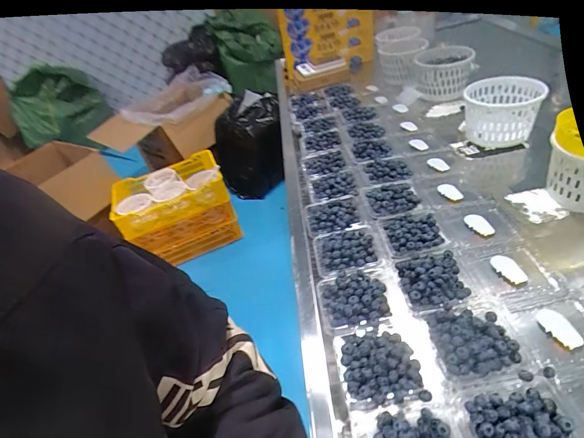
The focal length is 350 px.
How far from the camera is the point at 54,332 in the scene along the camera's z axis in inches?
5.16

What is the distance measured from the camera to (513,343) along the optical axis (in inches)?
18.87

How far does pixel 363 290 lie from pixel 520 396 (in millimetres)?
254

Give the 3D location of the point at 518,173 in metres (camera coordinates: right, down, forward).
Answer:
(0.631, -0.128, 0.966)

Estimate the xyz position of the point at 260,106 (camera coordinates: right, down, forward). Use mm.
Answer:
(-209, -737, 2271)

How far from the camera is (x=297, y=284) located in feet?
2.22

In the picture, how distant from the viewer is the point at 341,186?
86.8 cm

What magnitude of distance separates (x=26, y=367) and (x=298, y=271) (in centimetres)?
58.7

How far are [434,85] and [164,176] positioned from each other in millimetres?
1640

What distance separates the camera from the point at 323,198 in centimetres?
85.9

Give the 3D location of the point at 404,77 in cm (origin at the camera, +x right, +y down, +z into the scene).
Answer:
(47.7, -60.2, 147.6)

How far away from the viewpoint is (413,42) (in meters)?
1.47

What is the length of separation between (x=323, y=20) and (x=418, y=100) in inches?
25.02

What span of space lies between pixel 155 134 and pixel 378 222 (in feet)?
6.93

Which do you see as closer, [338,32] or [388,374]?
[388,374]

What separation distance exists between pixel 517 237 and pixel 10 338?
30.19 inches

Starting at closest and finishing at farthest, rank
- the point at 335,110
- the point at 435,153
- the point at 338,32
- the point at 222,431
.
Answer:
the point at 222,431 → the point at 435,153 → the point at 335,110 → the point at 338,32

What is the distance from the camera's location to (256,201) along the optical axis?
8.263ft

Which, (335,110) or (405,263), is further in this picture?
(335,110)

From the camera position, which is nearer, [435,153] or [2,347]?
[2,347]

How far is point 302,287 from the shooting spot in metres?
0.65

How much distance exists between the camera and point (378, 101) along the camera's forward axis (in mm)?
1280

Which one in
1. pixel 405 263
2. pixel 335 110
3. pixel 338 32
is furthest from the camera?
pixel 338 32
